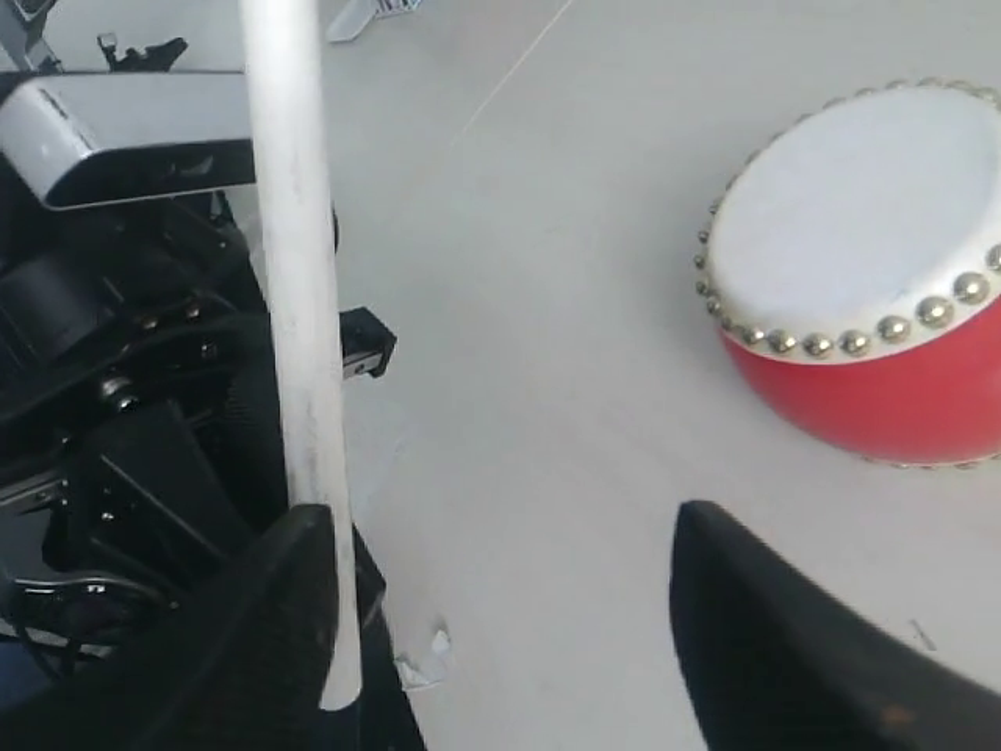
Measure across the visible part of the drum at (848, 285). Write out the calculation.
Real span ~ 12.8 cm
Opposite edges: (848, 99), (848, 449)
Apparent span = 449 - 99 = 350 px
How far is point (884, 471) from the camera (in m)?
0.324
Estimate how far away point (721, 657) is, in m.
0.098
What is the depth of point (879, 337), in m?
0.237
